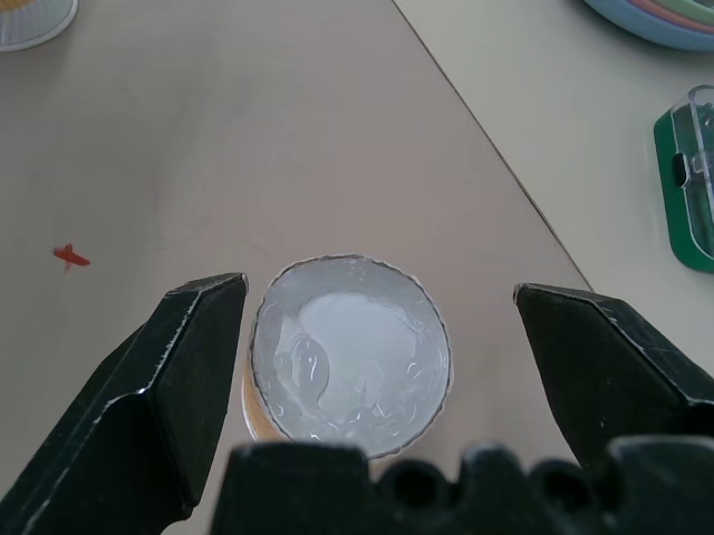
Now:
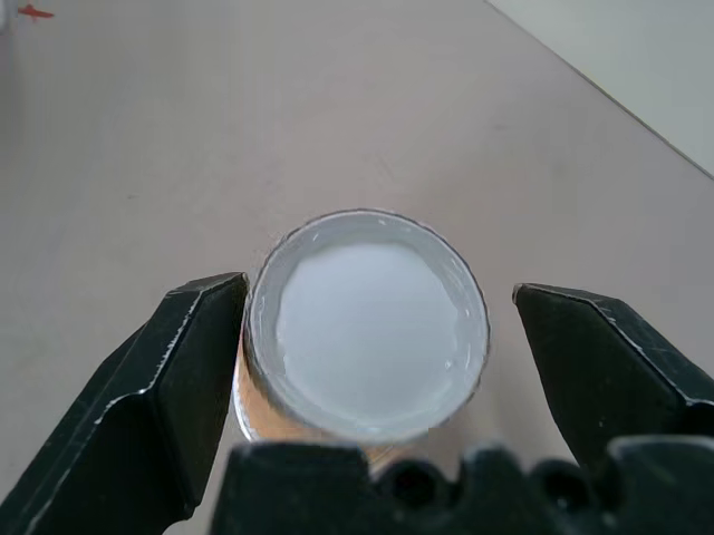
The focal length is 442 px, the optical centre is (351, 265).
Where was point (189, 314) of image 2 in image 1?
on the gripper
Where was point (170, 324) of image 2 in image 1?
on the gripper
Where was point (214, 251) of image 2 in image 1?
out of view
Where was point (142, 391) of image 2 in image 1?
on the gripper
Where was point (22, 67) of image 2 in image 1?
[34, 336]
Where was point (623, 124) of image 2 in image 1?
out of view
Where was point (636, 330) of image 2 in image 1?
on the gripper
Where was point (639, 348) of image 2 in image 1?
on the gripper
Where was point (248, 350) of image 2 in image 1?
moved
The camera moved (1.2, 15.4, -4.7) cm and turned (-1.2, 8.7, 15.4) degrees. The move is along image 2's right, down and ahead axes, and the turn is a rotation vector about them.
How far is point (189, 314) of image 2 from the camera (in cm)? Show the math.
Same point in image 1: it moves with the camera, so can't triangulate
Estimated depth ≈ 7.0 cm
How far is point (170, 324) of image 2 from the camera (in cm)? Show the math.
Same point in image 1: it moves with the camera, so can't triangulate
Estimated depth ≈ 6.8 cm
